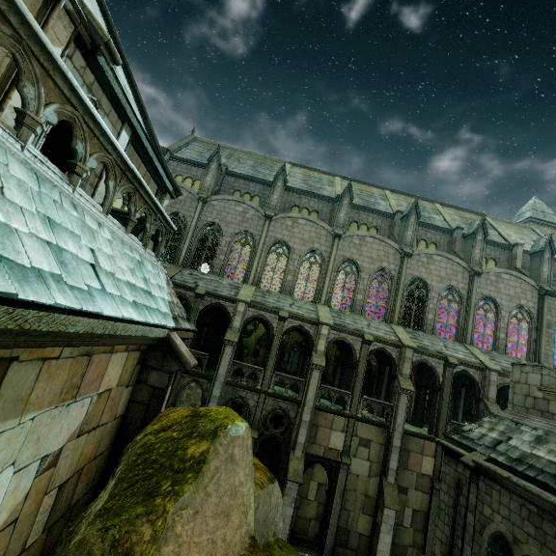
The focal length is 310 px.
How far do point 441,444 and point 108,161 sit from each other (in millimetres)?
14635

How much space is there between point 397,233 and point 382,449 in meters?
18.7

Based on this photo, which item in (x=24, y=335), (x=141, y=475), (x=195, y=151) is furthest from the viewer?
(x=195, y=151)

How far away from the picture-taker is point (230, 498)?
14.2 feet

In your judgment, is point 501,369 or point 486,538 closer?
point 486,538

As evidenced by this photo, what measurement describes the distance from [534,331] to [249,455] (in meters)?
30.3

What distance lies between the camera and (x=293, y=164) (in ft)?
120

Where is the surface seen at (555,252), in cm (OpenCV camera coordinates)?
(2384, -226, 2747)

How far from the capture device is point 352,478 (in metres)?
20.1

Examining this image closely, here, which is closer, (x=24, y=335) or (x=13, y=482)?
(x=24, y=335)

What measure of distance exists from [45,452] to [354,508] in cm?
2153

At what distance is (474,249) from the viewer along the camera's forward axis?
89.1 ft

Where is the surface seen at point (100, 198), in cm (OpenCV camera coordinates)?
(-502, -227, 853)

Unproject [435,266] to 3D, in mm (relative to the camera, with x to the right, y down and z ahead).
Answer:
(13380, -998, 26807)

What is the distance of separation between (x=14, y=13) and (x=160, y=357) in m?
5.47

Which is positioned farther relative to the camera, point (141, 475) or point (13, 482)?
point (141, 475)

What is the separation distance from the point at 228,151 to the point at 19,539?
1443 inches

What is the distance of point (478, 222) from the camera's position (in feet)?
90.9

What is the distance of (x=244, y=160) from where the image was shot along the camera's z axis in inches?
1348

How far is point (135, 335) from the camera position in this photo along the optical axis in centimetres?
470

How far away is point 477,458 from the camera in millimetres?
10560

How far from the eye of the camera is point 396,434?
2031 centimetres

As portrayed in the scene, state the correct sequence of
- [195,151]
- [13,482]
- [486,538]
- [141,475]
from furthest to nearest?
1. [195,151]
2. [486,538]
3. [141,475]
4. [13,482]
